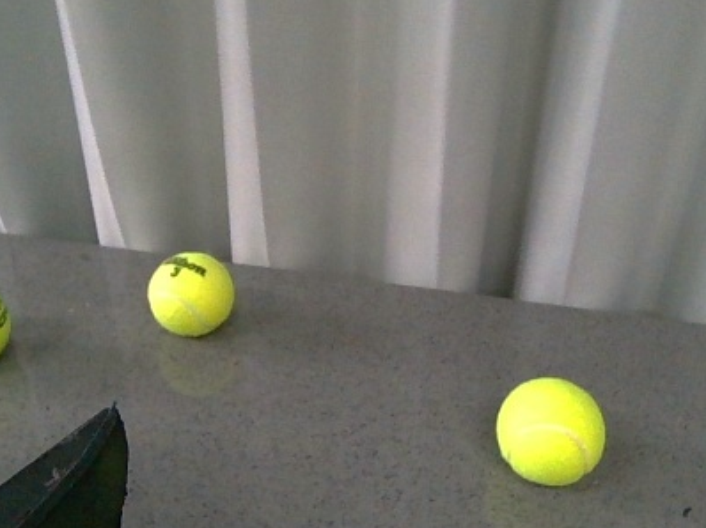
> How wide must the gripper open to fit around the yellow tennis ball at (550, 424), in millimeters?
Roughly 65 mm.
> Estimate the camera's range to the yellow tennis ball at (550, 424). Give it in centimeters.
About 42.9 cm from the camera.
